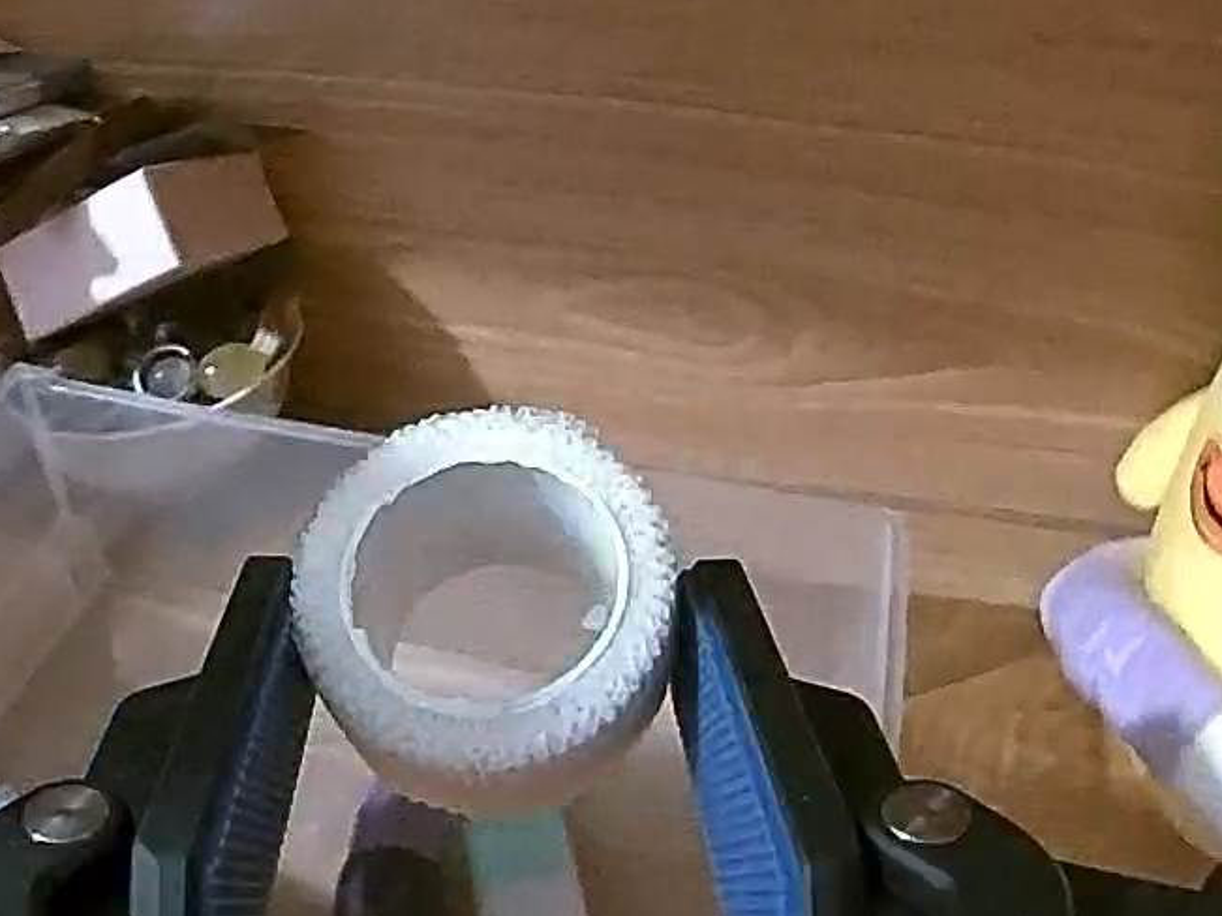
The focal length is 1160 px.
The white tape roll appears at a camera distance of 12.3 centimetres.
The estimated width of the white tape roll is 3.9 centimetres.
